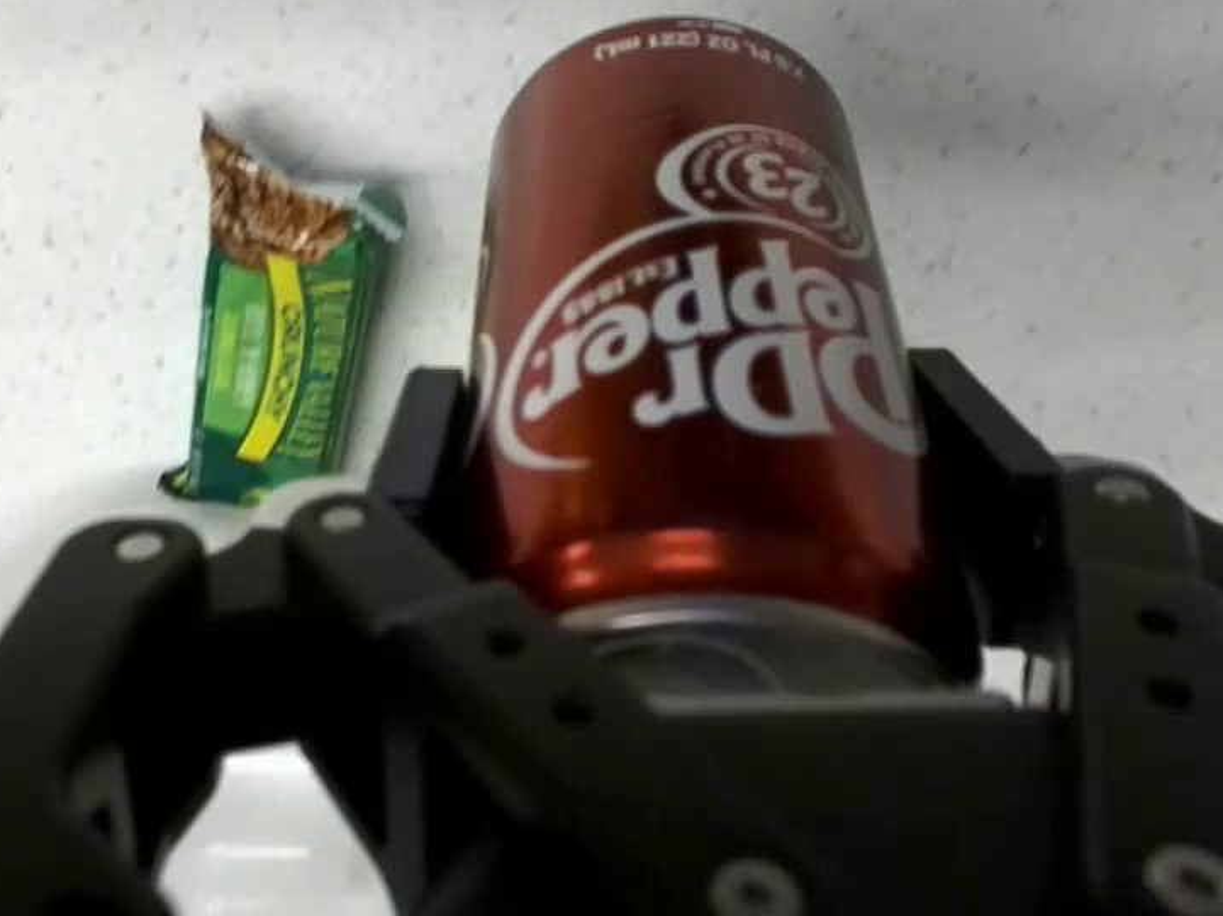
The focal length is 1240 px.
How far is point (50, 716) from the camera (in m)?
0.095
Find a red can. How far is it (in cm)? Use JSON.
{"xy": [696, 430], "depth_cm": 13.0}
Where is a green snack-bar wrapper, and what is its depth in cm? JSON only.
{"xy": [304, 234], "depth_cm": 30.2}
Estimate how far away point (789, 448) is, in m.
0.128
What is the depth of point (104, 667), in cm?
10.0
